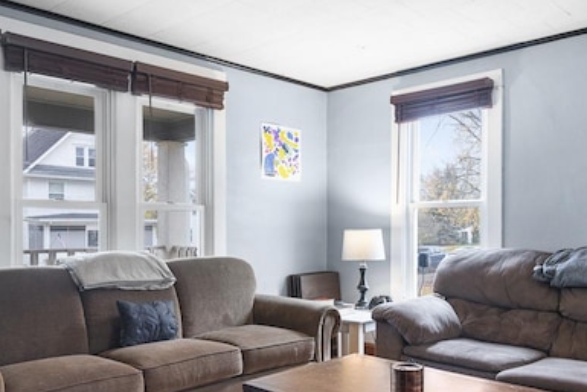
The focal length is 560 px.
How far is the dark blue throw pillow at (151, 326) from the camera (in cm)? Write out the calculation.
Edges: (118, 323), (177, 323)
True span ≈ 32.4 cm
Span in pixels = 177 - 118 = 59 px
Depth = focal length × true span / span in pixels = 560 × 32.4 / 59 = 307.5 cm
